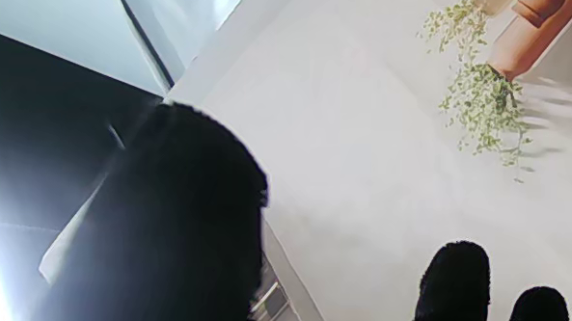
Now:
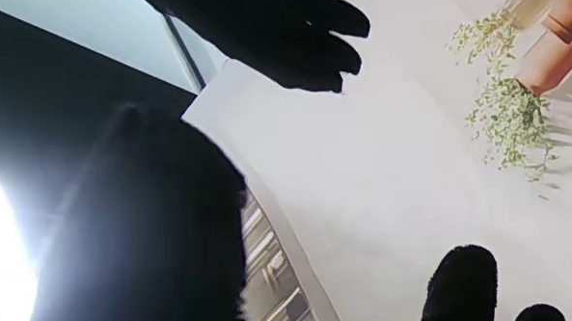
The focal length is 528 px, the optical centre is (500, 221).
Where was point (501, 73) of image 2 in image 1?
[473, 59]
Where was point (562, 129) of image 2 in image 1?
[535, 112]
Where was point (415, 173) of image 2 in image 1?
[391, 163]
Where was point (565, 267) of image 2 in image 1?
[543, 248]
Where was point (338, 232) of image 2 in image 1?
[315, 225]
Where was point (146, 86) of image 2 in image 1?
[115, 90]
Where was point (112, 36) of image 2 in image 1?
[78, 40]
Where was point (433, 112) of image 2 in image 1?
[407, 101]
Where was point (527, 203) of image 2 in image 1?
[503, 188]
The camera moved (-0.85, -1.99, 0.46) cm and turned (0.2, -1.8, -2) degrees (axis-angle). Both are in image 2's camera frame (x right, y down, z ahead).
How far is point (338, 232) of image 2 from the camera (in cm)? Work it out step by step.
Match in image 1: (315, 225)
Lens distortion: small
Without the rotation = (315, 225) rotated by (-0.2, 1.8, 2) degrees = (333, 221)
Shift in y = 221 - 232 = -11 px
Pixels from centre = 221 - 221 = 0 px
Depth = (focal length * move down - pixels from centre * move ahead) / shift = (528 * (-1.99) - 0 * 0.46) / (-11) = (-1050.72 - 0) / (-11) = -1050.72 / (-11) = 95.5 cm
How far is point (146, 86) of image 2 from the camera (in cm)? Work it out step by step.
Match in image 1: (115, 90)
Lens distortion: small
Without the rotation = (115, 90) rotated by (-0.2, 1.8, 2) degrees = (145, 82)
Shift in y = 82 - 86 = -4 px, too small to triangulate
Depth ~ 290.1 cm
